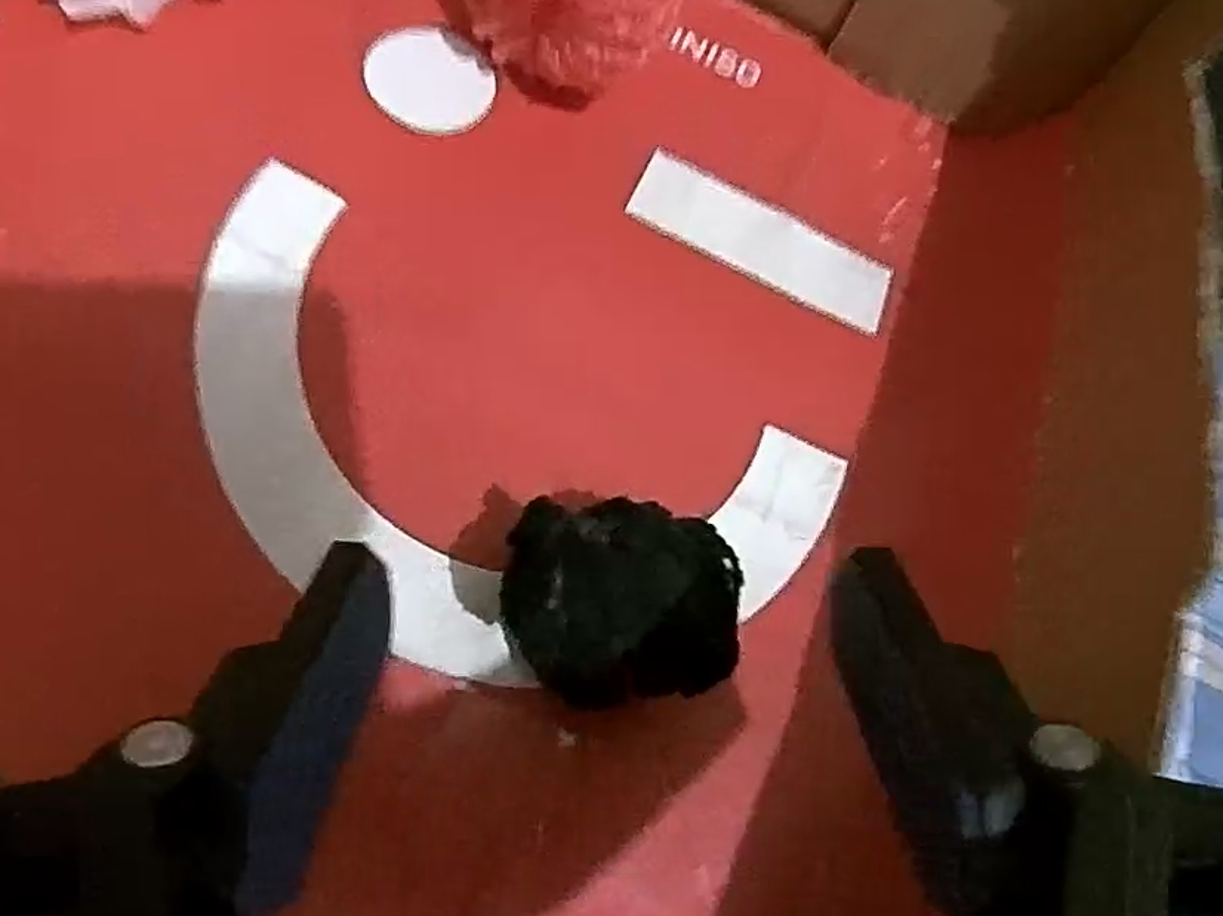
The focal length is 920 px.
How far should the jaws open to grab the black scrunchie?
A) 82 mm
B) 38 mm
B
